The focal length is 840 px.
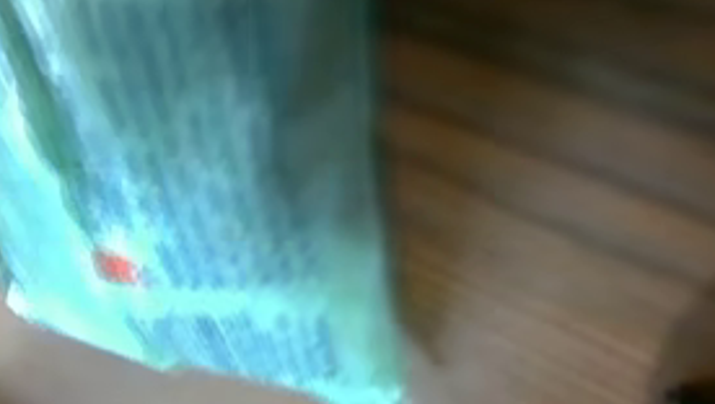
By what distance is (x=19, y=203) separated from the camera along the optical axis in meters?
0.11

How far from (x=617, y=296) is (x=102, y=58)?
6.1cm

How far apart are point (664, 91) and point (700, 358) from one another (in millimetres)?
32

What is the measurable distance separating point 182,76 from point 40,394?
0.27 metres

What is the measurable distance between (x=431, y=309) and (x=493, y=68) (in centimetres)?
4.4

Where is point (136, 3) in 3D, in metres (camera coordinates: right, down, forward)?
(-0.021, -0.018, 0.076)

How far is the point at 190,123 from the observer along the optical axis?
0.277 feet

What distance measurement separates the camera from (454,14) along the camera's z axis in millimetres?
87

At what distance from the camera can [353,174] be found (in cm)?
9.7

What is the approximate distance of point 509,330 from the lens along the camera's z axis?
112 mm

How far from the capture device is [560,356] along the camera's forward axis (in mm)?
108

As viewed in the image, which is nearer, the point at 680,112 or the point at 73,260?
the point at 680,112

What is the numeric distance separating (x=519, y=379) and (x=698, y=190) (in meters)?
0.04

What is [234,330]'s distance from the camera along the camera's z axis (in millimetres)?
106

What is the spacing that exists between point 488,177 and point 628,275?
0.061 feet

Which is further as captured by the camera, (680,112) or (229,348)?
(229,348)

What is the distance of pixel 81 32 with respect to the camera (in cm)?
8.0

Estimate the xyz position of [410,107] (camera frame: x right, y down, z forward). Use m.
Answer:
(0.006, -0.011, 0.100)

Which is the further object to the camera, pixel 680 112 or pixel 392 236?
pixel 392 236

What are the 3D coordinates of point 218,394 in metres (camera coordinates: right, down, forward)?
(-0.032, 0.044, 0.196)

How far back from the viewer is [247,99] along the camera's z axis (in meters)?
0.08
